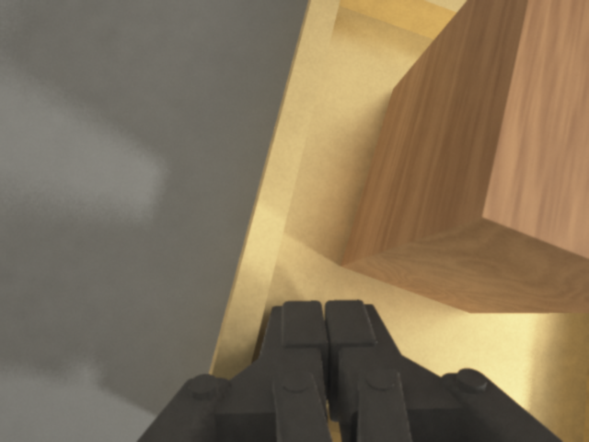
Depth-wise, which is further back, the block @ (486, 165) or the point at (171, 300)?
The point at (171, 300).
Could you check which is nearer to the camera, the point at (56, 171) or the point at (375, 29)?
The point at (56, 171).
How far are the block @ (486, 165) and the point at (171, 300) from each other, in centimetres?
7.9cm.
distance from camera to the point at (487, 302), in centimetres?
10.0cm.
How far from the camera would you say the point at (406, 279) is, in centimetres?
10.4cm.
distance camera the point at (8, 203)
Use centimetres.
10.5cm.
